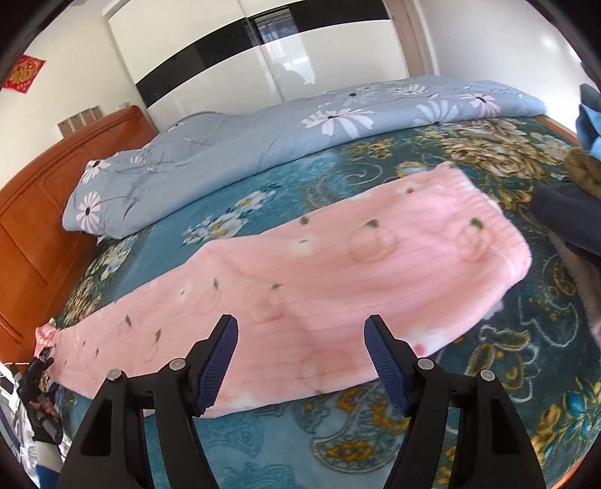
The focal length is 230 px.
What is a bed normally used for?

It is used for sleeping or resting.

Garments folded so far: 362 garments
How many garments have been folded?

362 garments have been folded so far.

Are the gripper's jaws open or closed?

Open

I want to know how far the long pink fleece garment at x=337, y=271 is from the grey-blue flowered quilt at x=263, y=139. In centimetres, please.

Approx. 53.5 cm.

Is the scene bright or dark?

Bright

